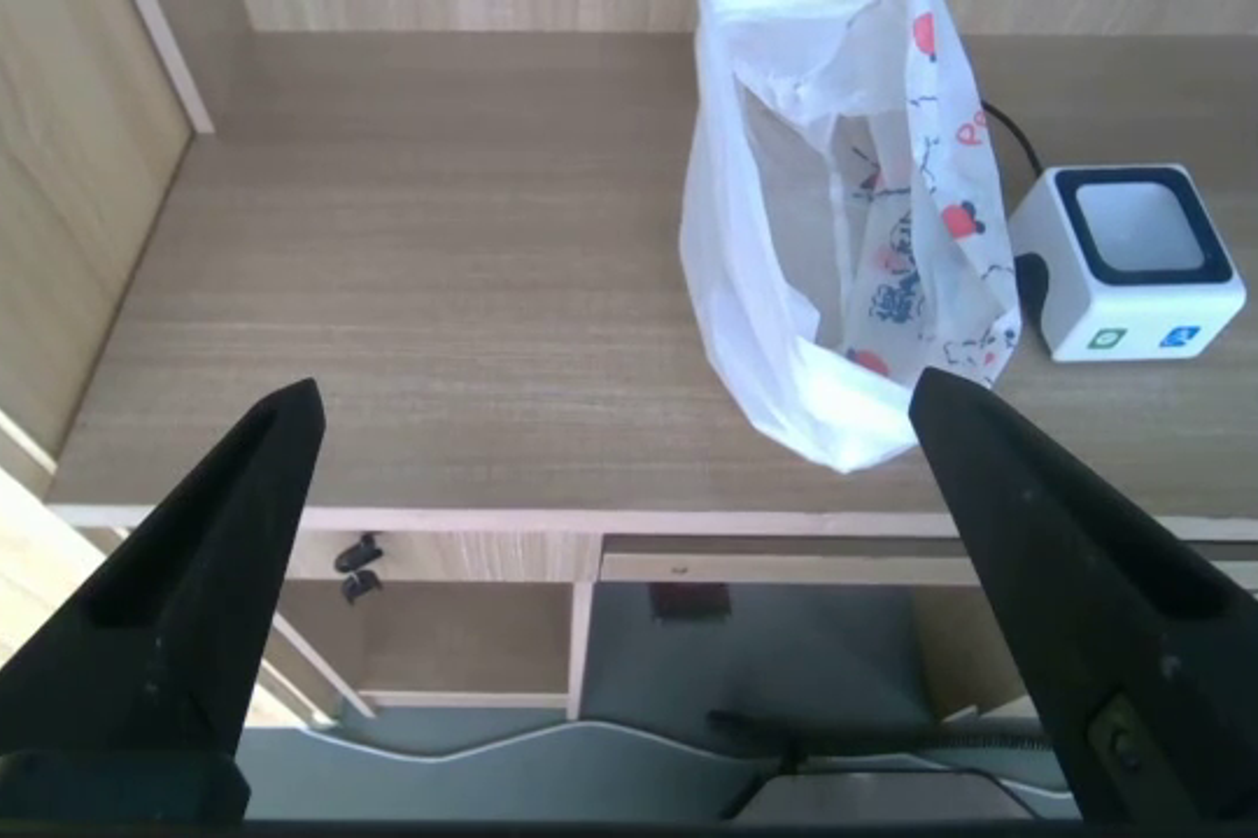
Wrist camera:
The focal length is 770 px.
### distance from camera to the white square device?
17.6 in

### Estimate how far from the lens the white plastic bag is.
20.8 in

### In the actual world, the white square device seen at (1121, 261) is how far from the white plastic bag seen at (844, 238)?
6.3 in

